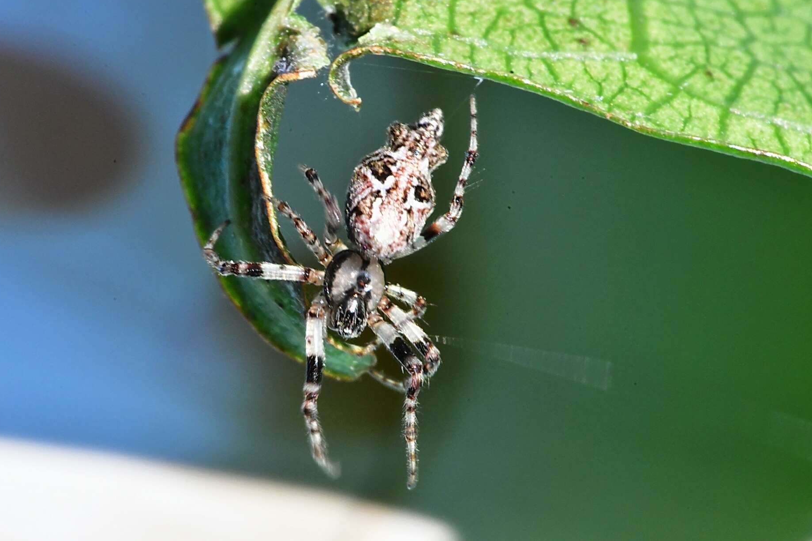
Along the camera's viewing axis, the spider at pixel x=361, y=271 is 1.2 in out.
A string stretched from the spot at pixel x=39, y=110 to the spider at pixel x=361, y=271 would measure 0.6 in.
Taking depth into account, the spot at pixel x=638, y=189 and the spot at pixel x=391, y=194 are 0.5 in apart.
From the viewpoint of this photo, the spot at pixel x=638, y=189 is 1.4 in away.
